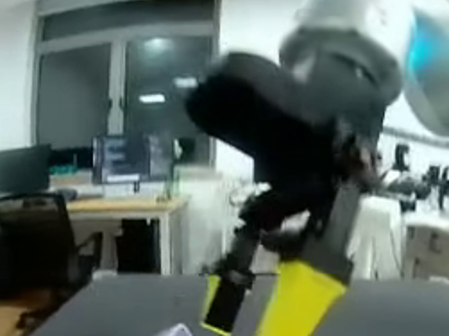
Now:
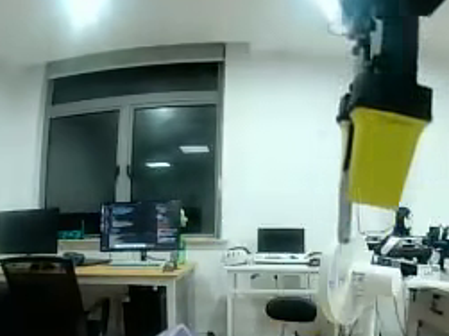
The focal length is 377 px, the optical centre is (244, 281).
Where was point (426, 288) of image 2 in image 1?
[424, 226]
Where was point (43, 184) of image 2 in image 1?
[34, 120]
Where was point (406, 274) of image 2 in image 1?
[405, 209]
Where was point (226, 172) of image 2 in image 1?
hidden
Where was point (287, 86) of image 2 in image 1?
[286, 19]
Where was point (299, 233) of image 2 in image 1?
hidden
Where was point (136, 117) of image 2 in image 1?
[129, 50]
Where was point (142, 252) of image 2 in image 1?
[135, 185]
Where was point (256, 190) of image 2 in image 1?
hidden
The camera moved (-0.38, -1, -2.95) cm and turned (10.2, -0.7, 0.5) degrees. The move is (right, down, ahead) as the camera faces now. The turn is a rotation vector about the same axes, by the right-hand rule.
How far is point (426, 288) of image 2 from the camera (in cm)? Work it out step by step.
Same point in image 1: (424, 226)
Lens distortion: too large to triangulate
Depth: about 155.8 cm
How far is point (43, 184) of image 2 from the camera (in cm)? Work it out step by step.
Same point in image 1: (34, 120)
Lens distortion: too large to triangulate
Depth: about 291.6 cm
